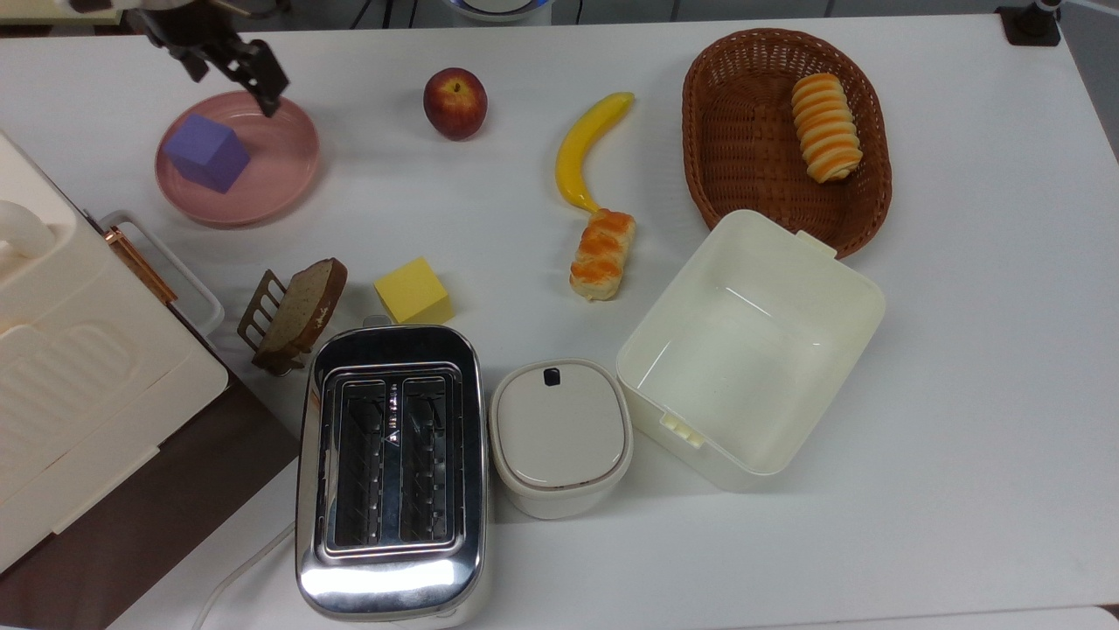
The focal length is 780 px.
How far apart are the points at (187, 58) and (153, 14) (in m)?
0.136
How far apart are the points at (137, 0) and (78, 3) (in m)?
0.044
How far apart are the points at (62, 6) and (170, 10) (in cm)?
7.8
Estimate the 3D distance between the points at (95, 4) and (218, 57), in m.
0.114
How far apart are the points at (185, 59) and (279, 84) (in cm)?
11.7
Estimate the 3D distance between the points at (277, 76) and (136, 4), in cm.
13.1
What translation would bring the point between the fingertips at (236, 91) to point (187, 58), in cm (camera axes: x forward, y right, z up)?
-2.5, -3.9, 2.6
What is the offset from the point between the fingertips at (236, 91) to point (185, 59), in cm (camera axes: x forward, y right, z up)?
-2.6, -4.0, 2.5
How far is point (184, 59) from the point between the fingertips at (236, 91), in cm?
5.5
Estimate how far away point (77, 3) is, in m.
0.626
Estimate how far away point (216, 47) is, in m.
0.717
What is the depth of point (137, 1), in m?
0.636
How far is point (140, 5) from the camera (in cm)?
65.6
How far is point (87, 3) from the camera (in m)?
0.630
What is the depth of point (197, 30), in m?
0.682
